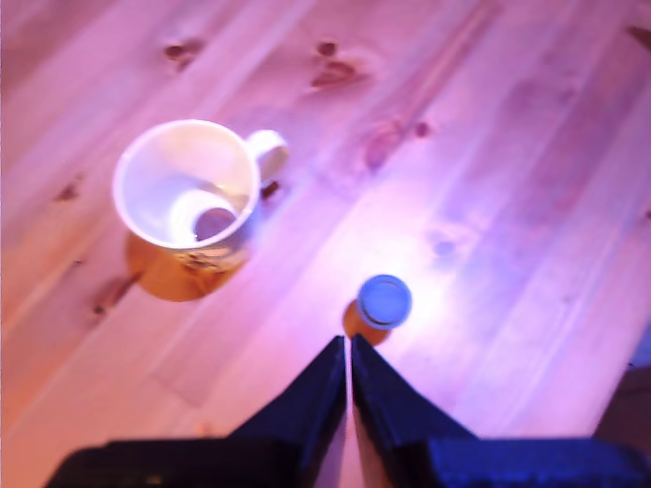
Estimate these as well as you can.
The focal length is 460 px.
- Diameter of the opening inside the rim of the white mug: 77 mm
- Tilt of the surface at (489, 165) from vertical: 90°
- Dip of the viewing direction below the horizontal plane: 73°
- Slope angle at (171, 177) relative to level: 85°
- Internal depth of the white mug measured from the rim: 74 mm
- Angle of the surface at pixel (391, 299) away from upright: 89°
